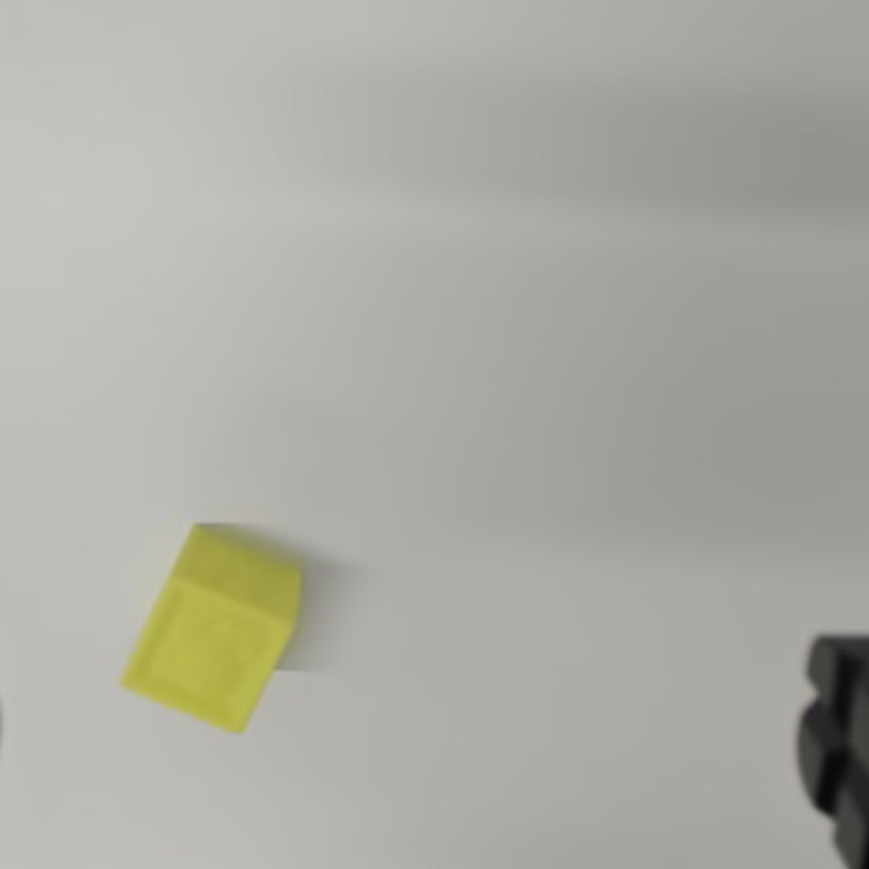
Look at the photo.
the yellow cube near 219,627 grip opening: 0.054 m.
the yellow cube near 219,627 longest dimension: 0.079 m.
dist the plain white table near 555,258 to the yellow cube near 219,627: 0.207 m.
